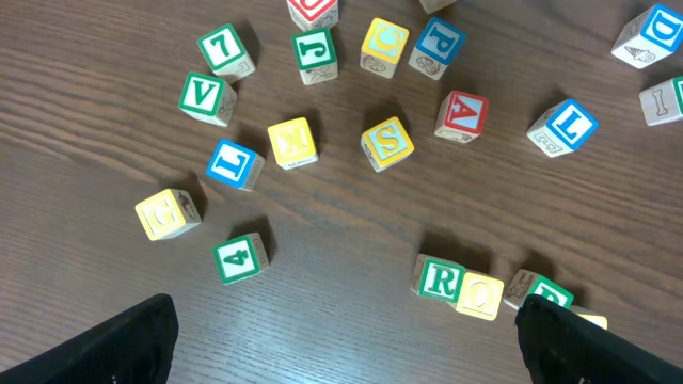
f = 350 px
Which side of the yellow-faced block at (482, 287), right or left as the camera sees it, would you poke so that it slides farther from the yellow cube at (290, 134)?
left

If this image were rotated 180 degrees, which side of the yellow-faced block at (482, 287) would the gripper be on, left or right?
right

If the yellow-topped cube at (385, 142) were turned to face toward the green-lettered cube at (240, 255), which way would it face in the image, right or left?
left

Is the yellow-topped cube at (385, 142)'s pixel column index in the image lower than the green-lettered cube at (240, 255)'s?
no

